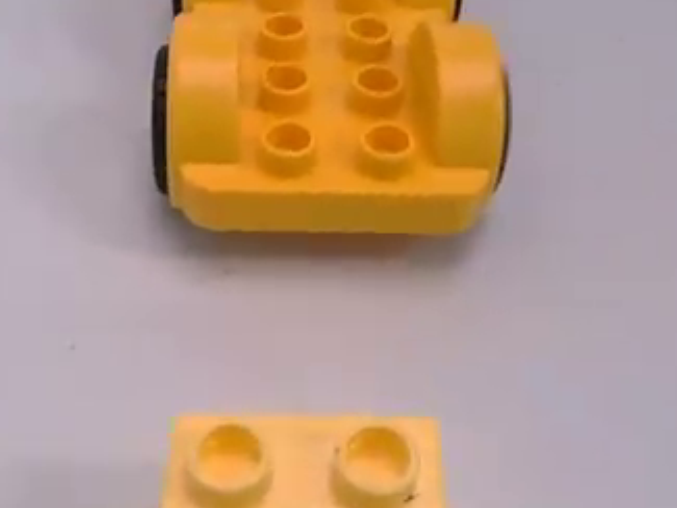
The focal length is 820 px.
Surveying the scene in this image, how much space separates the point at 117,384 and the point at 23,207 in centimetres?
4.5

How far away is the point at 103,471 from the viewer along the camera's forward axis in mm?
117

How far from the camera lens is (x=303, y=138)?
136mm

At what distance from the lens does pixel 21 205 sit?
0.495 ft

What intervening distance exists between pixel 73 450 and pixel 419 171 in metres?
0.07

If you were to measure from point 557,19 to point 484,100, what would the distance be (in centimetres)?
8.8

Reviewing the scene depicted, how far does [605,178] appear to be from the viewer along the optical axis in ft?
0.56

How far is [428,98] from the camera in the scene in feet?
0.46

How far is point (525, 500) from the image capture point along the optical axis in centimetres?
12.1

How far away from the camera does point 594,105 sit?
18.9cm

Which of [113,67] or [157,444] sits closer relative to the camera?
[157,444]

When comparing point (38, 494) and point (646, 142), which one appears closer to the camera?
point (38, 494)

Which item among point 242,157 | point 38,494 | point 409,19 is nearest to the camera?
point 38,494

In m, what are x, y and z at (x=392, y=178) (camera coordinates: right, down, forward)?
(0.009, -0.012, 0.135)

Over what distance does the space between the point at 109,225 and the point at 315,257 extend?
3.9cm

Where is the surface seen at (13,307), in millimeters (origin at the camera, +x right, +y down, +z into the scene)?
(-55, 9, 135)

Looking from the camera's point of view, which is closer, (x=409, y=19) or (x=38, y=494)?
(x=38, y=494)

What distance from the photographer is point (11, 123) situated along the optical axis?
6.53 inches

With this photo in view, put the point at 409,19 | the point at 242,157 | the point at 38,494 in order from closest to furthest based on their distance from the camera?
the point at 38,494, the point at 242,157, the point at 409,19

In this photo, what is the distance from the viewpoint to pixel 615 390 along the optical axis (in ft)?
0.45

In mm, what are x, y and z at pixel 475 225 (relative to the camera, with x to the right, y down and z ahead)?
(26, -5, 159)

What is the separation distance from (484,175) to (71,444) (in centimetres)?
7.9
